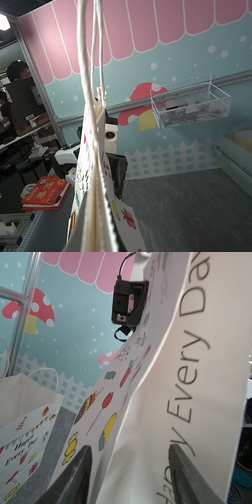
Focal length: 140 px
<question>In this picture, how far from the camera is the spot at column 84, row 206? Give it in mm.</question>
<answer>75mm.</answer>
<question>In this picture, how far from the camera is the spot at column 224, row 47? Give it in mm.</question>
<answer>687mm.</answer>
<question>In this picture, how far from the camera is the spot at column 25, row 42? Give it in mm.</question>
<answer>589mm.</answer>
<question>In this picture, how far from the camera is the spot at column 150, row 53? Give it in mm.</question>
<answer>670mm.</answer>
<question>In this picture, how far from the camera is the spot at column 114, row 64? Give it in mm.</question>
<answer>674mm.</answer>
